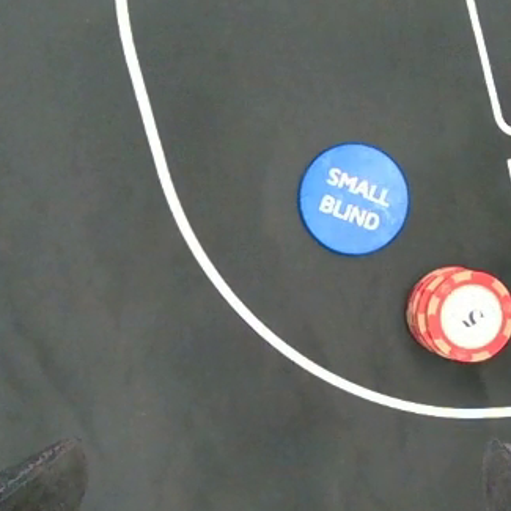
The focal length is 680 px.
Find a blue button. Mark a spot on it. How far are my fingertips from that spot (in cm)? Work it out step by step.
Where the fingertips would meet: pixel (283, 456), depth ≈ 14.8 cm
Blue button: pixel (352, 183), depth ≈ 29.8 cm
Forward = object depth - fingertip depth = 29.8 - 14.8 = 15.0 cm
Right of the fingertips ≈ 2.2 cm
Down from the fingertips ≈ -9.6 cm
Distance = √(forward² + right² + down²) = √(15.0² + 2.2² + (-9.6)²) = 17.9 cm
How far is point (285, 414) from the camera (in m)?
0.30
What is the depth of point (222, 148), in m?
0.29
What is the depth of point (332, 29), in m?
0.30
